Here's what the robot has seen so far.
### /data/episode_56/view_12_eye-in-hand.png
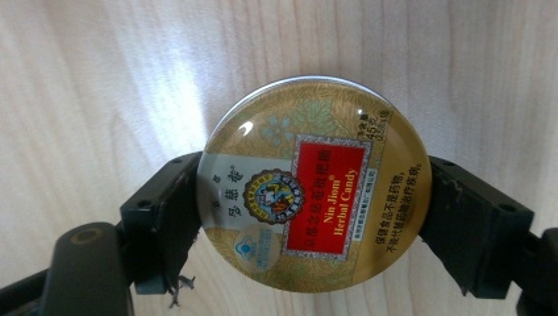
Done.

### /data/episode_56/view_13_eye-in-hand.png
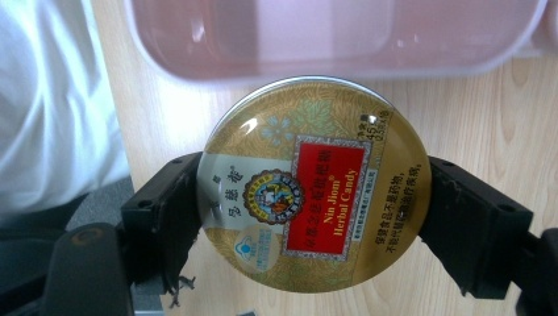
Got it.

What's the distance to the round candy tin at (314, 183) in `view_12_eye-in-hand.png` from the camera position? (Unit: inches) 3.1 inches
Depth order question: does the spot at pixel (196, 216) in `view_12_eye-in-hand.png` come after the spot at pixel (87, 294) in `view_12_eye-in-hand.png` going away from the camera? yes
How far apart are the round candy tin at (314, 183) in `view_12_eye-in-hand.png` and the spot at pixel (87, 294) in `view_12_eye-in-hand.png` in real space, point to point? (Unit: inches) 2.1 inches
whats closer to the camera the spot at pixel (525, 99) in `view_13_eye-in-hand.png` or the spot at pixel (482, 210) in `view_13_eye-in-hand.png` the spot at pixel (482, 210) in `view_13_eye-in-hand.png`
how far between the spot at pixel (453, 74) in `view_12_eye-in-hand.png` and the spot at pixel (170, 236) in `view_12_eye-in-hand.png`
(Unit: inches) 4.3 inches
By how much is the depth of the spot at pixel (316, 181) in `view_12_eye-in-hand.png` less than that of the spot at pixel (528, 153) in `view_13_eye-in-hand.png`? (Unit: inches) 7.3 inches
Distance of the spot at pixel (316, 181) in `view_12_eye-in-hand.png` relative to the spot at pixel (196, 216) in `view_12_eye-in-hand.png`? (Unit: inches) 1.5 inches
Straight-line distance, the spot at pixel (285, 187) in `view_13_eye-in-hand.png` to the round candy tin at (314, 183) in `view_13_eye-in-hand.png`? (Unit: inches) 0.3 inches
